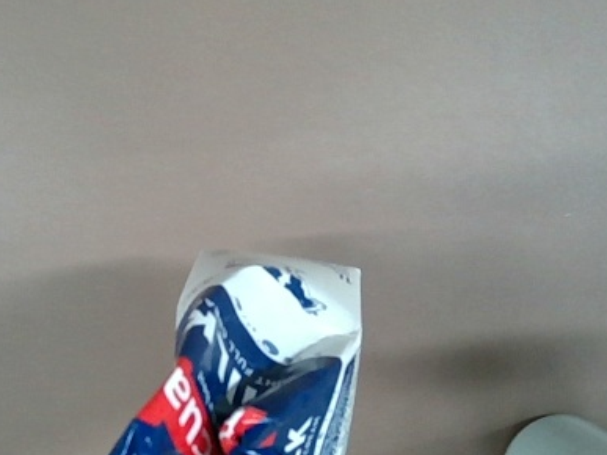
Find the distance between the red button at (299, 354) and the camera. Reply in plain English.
No red button in view, so I can't say.
Point to the milk, then give the depth in centimeters.
(254, 394), 14.5 cm
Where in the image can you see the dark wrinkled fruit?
No dark wrinkled fruit in view, so I can't say.
distance from camera to pixel (104, 237)? Reply in plain English.
Around 36.5 cm.
